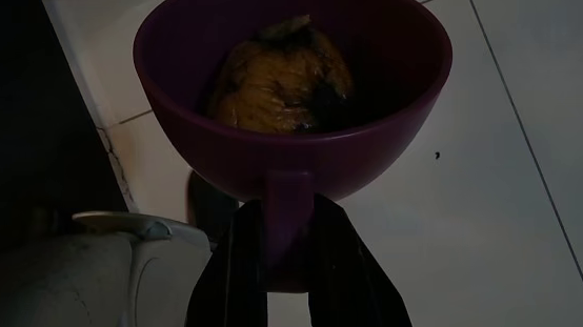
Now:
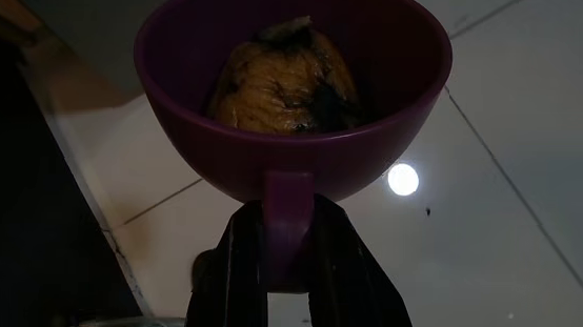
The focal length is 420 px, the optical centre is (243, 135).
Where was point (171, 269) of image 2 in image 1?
[165, 177]
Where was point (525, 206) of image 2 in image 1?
[535, 165]
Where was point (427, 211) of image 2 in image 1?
[436, 155]
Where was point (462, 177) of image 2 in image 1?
[480, 127]
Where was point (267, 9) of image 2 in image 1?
moved
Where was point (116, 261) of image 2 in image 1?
[108, 161]
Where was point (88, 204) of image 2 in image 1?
[83, 98]
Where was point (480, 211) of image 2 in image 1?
[489, 164]
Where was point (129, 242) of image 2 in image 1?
[124, 144]
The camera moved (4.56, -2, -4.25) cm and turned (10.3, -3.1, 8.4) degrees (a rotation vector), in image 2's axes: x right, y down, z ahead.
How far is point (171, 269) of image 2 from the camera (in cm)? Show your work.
Same point in image 1: (165, 177)
Lens distortion: small
With the camera's turn undone = (165, 177) rotated by (-10.3, 3.1, -8.4) degrees = (199, 264)
Shift in x = 199 - 171 = 28 px
Pixels from centre = 199 - 243 = -44 px
Depth = (focal length * move right - pixels from centre * move ahead) / shift = (420 * 4.56 - (-44) * (-4.25)) / 28 = (1915.2 - 187) / 28 = 1728.2 / 28 = 61.7 cm
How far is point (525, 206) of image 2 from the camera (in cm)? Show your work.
Same point in image 1: (535, 165)
Lens distortion: small
With the camera's turn undone = (535, 165) rotated by (-10.3, 3.1, -8.4) degrees = (584, 197)
Shift in x = 584 - 525 = 59 px
Pixels from centre = 584 - 243 = 341 px
Depth = (focal length * move right - pixels from centre * move ahead) / shift = (420 * 4.56 - 341 * (-4.25)) / 59 = (1915.2 - (-1449.25)) / 59 = 3364.45 / 59 = 57.0 cm
